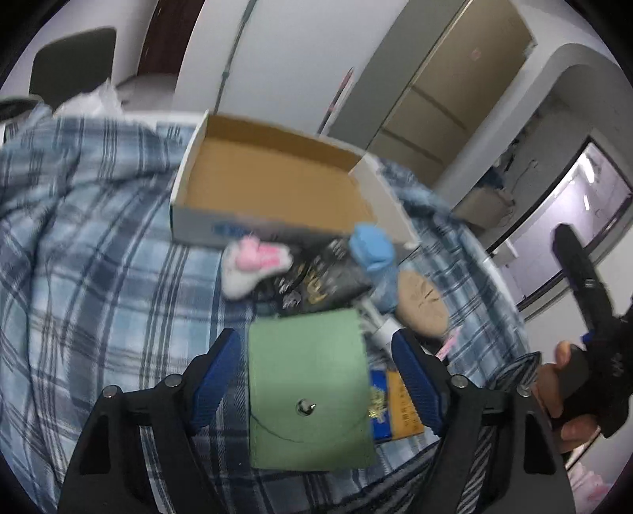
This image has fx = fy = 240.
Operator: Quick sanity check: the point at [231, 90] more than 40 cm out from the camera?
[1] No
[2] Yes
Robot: 2
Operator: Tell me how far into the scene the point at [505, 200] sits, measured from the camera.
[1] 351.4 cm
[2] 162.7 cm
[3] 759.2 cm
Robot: 2
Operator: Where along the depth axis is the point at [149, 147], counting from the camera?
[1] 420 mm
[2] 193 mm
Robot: 2
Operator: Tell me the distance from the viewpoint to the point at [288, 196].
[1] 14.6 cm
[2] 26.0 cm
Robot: 2
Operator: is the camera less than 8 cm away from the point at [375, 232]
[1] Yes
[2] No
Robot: 2
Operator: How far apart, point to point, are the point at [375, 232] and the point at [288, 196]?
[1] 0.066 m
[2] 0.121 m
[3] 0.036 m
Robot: 2
